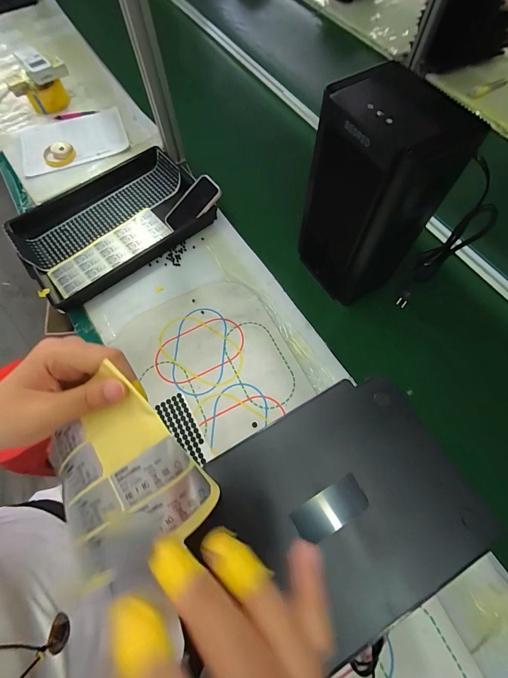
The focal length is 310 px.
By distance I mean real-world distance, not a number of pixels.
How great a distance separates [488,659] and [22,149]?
4.858 ft

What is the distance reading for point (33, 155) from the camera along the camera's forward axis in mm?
855

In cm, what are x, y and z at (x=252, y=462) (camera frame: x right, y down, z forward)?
(-0.1, 9.4, 23.5)

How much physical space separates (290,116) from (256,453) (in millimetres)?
1168

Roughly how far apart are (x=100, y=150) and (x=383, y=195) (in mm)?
823

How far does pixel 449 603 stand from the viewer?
476mm

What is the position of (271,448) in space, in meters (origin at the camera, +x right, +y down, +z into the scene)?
(0.014, 0.085, 0.238)

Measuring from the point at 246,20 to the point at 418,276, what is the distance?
1255 millimetres

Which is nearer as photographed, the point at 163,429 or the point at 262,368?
the point at 163,429

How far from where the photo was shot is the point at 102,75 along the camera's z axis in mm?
1006

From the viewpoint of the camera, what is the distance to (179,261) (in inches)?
28.27

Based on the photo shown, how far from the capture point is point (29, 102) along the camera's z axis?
924mm

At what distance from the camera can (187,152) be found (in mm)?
1095

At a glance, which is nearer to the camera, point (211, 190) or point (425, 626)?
point (425, 626)

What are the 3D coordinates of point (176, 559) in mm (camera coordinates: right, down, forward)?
(-27, 79, 110)

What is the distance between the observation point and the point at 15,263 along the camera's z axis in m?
1.787

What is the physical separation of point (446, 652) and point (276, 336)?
1.795 ft

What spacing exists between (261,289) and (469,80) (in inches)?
40.09

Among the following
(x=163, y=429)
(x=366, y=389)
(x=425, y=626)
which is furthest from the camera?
(x=425, y=626)

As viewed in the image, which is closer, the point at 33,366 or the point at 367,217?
the point at 33,366

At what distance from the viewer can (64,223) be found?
2.484 ft

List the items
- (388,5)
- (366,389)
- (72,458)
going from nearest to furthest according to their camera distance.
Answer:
(72,458) → (366,389) → (388,5)

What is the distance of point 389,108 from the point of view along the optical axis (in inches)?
15.10
